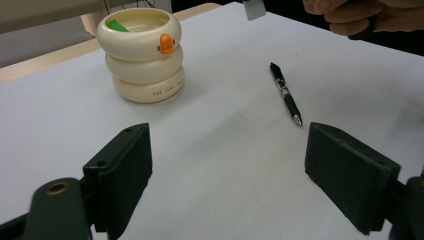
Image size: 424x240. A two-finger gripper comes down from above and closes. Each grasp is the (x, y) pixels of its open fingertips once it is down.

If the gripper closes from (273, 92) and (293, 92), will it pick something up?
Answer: Yes

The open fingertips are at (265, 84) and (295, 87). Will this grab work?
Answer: Yes

